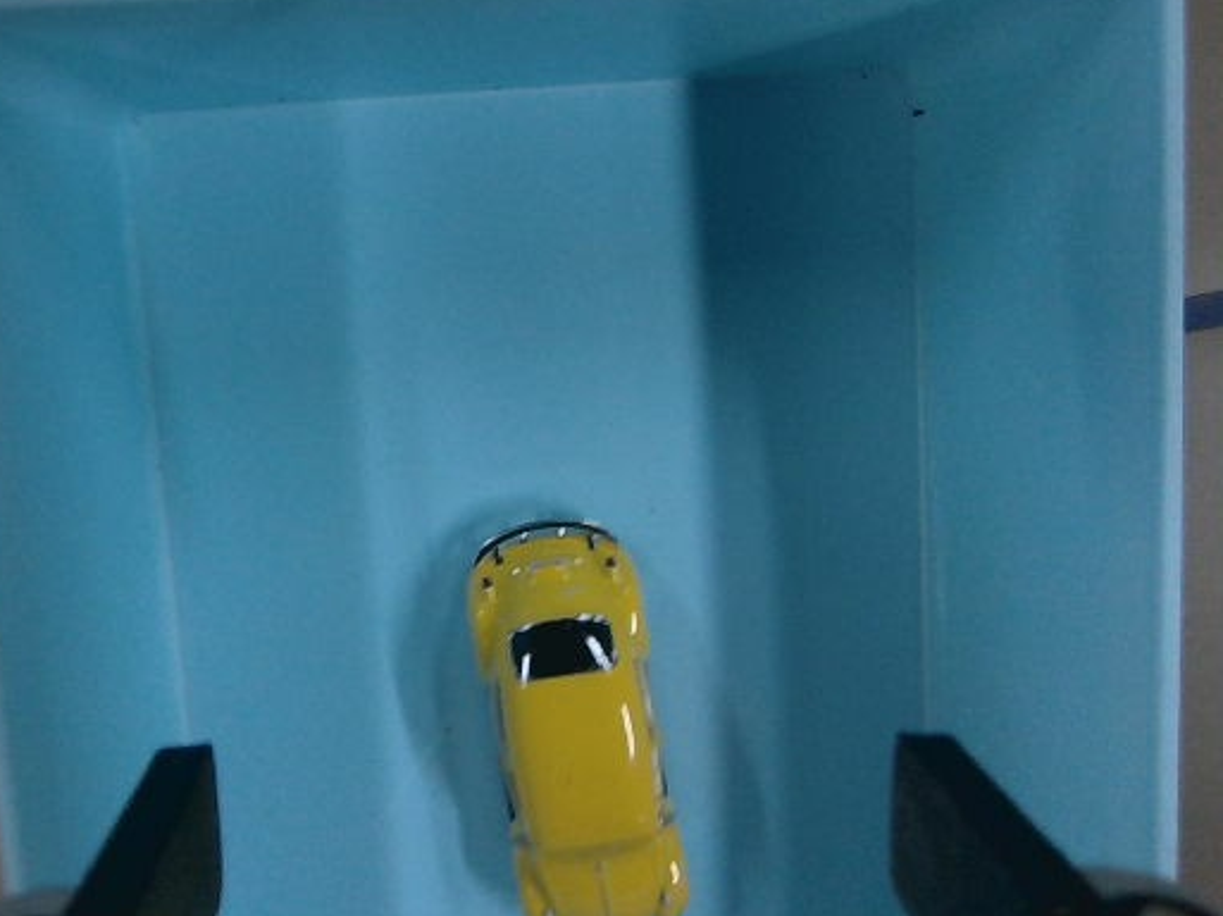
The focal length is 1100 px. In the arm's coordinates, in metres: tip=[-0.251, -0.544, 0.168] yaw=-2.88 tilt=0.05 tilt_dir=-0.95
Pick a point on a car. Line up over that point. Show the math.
Car: at (559, 614)
Going straight down, the gripper lands at: (521, 558)
Error right in the picture ≈ 0.009 m
Error up in the picture ≈ -0.012 m
Picture right, in the arm's axes = (cos(yaw), sin(yaw)) = (cos(-2.88), sin(-2.88)) = (-0.966, -0.259)
Picture up, in the arm's axes = (-sin(yaw), cos(yaw)) = (0.259, -0.966)
Move = error right × picture right + error up × picture up = 0.009 × (-0.966, -0.259) + (-0.012) × (0.259, -0.966) = (-0.012, 0.009) m
Goal = tip + move = (-0.251, -0.544) + (-0.012, 0.009) = (-0.263, -0.535) m
Distance to move = √((-0.012)² + 0.009²) = 0.015 m
Already lined up (within 0.02 m)? 0.015 < 0.02, so yes
